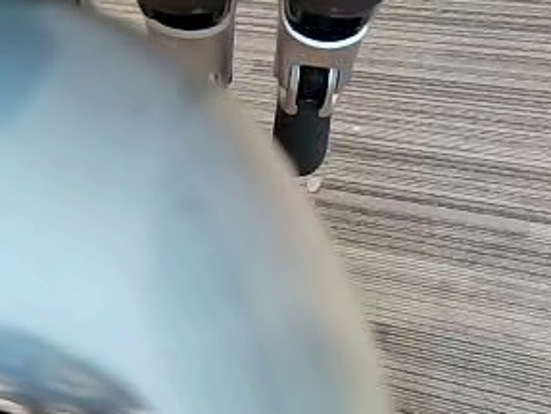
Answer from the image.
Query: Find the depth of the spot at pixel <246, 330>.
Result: 3.0 inches.
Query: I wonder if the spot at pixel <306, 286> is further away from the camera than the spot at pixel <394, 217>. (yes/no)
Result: No.
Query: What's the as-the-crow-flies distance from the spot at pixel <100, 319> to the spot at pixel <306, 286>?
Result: 1.1 inches.
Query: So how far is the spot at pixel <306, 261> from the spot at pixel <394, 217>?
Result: 22.0 inches.
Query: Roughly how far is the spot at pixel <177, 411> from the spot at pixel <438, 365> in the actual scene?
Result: 20.9 inches.
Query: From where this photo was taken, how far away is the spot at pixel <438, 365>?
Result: 22.2 inches.
